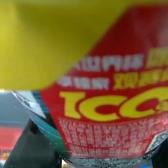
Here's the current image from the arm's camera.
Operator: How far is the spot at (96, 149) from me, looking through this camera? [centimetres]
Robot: 6.4 cm
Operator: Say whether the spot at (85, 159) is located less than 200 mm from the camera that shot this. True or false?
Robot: True
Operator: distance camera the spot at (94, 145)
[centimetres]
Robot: 6.1 cm
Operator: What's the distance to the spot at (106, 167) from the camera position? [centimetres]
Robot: 7.7 cm
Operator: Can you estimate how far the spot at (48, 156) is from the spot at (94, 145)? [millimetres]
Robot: 21 mm
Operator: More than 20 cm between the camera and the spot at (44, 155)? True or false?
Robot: False
